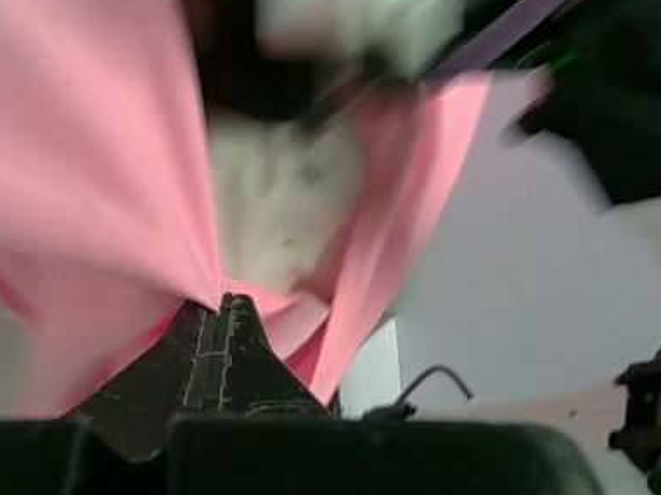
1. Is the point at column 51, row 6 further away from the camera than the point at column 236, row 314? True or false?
true
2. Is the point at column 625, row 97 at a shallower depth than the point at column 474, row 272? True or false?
true
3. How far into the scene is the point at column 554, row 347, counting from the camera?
about 84.3 cm
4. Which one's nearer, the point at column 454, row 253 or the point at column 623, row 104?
the point at column 623, row 104
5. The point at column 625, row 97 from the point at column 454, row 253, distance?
about 61.4 cm
